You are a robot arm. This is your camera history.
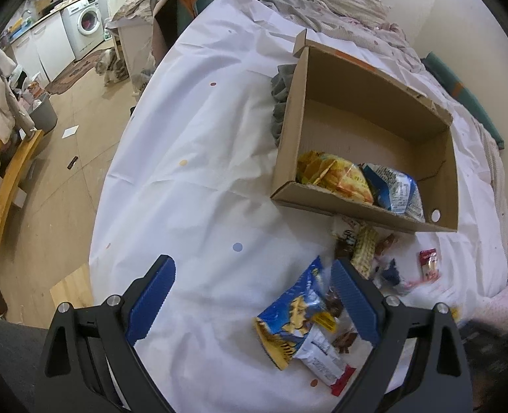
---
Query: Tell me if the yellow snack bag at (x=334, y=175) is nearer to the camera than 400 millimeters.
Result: Yep.
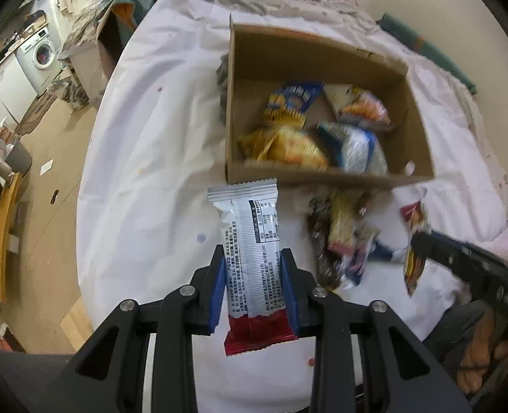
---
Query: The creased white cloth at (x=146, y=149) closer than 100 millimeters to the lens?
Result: Nope.
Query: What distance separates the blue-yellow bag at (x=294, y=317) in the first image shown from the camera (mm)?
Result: Seen from the camera, the blue-yellow bag at (x=294, y=317) in the first image shown lies at a depth of 163 millimeters.
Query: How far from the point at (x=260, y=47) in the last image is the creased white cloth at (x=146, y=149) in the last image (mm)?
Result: From the creased white cloth at (x=146, y=149) in the last image to the point at (x=260, y=47) in the last image it is 216 millimeters.
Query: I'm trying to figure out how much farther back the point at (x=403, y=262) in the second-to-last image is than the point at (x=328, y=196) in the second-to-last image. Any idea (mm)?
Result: The additional distance from the camera to the point at (x=403, y=262) in the second-to-last image, beyond the point at (x=328, y=196) in the second-to-last image, is 68 millimeters.
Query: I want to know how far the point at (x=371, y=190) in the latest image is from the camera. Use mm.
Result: The point at (x=371, y=190) in the latest image is at a depth of 267 millimeters.
